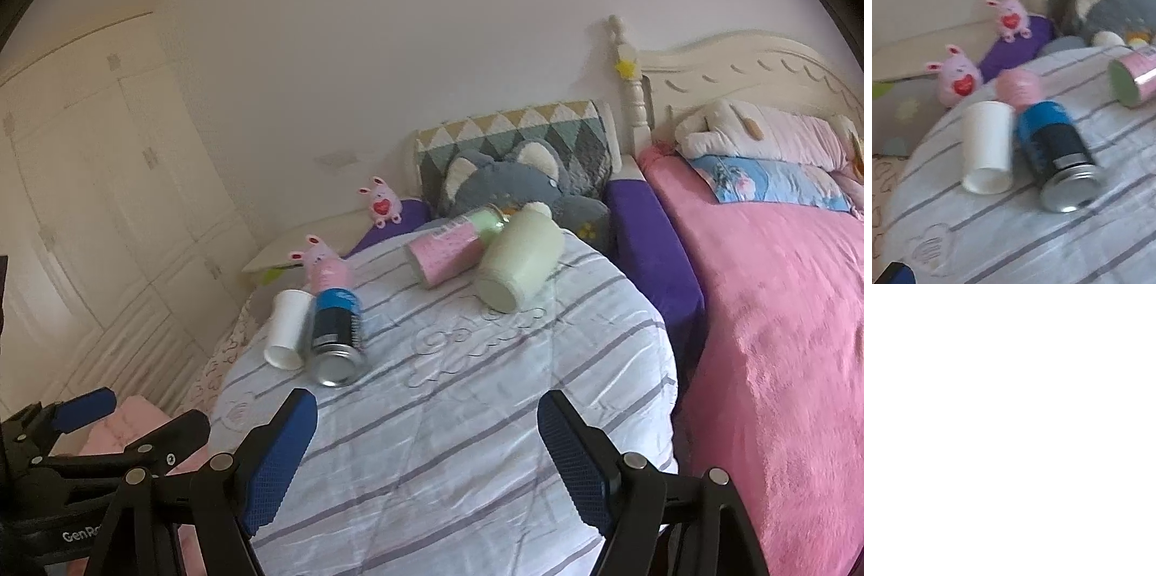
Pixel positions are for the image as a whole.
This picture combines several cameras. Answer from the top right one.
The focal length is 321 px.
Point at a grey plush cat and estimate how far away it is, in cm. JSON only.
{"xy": [1136, 8], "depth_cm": 82.1}
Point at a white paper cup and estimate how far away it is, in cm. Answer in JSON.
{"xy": [987, 154], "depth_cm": 32.2}
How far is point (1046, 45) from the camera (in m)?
0.929
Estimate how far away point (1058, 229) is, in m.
0.303
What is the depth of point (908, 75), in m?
1.223
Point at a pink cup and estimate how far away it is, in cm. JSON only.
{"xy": [1019, 89], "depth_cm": 37.9}
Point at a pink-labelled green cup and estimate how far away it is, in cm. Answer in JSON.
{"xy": [1152, 73], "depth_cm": 35.7}
